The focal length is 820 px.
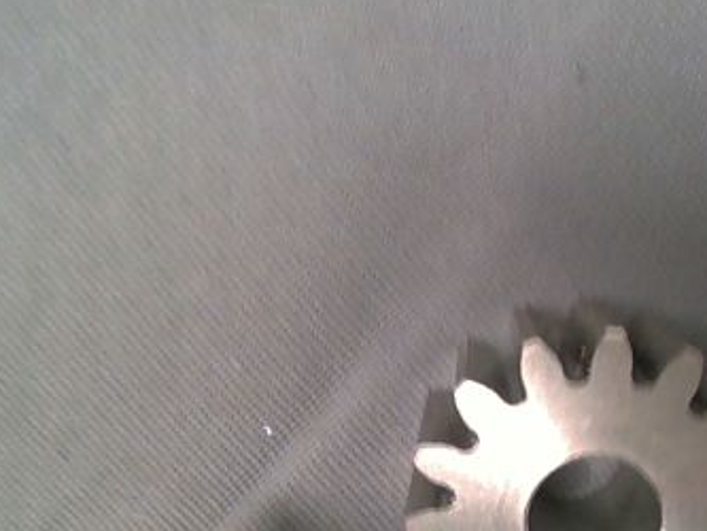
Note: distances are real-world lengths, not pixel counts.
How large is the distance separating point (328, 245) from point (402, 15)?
0.030 meters

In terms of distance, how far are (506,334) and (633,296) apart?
0.017 meters

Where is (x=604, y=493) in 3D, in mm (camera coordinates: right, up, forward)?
(34, -30, 104)

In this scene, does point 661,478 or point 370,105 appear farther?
point 370,105

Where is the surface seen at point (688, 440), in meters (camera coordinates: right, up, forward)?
(0.036, -0.019, 0.083)

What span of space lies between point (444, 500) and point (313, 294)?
34mm

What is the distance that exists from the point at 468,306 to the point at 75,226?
5.3 centimetres

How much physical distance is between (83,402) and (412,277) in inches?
1.92

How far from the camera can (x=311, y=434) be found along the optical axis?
0.370 feet

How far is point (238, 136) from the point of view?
11.1cm

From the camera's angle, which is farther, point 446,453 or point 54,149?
point 54,149

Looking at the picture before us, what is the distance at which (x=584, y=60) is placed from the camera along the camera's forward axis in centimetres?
10.4

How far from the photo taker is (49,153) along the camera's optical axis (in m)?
0.114

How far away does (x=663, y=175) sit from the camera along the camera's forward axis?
103mm

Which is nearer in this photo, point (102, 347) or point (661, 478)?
point (661, 478)

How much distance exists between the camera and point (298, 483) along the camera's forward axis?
11.4cm

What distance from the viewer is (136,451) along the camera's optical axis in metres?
0.116

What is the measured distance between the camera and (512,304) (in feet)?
0.351

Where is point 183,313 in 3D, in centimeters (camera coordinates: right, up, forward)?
(-2.2, -0.7, 11.4)

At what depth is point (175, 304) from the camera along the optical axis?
0.114 metres

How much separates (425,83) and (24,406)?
0.229 ft
